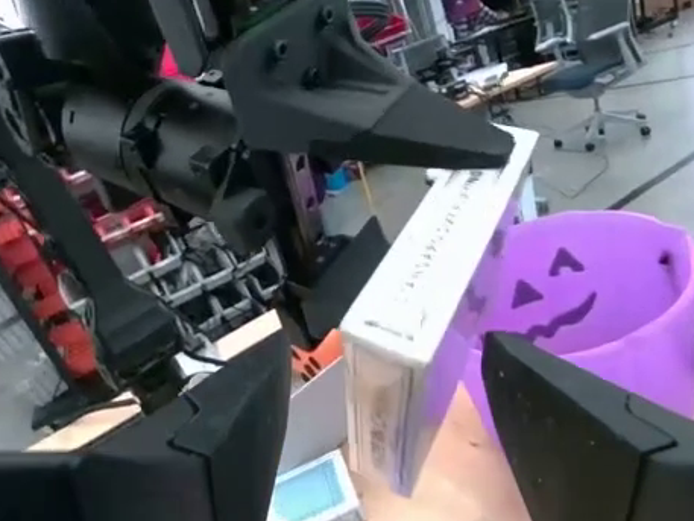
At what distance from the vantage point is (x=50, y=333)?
233.1 cm

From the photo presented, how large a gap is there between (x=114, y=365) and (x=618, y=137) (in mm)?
4066

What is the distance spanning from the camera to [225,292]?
7.187 ft

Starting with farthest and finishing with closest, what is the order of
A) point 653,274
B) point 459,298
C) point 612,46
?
point 612,46
point 653,274
point 459,298

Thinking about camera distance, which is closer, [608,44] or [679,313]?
[679,313]

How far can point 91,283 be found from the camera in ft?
1.559

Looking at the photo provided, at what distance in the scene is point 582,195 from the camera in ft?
9.692

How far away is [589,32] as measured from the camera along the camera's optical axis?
11.218 ft

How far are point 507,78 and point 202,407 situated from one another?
2987mm

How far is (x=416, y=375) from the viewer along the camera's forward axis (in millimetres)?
96

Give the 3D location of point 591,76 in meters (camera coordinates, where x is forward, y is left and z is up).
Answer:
(3.386, -1.680, 1.262)

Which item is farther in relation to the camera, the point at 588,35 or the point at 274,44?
the point at 588,35

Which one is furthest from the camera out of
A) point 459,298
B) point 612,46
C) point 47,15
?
point 612,46

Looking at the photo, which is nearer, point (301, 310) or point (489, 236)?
point (489, 236)

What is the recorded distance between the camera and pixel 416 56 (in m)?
3.719

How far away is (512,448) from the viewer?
0.298ft

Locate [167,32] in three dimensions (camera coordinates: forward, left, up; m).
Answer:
(0.140, 0.052, 0.066)

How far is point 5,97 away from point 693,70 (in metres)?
5.761

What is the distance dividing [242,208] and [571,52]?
13.543 ft

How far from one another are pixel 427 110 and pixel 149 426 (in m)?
0.117

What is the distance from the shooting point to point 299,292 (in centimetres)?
22.3

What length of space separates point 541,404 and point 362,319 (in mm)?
38

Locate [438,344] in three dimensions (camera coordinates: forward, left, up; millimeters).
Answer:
(97, -18, -17)
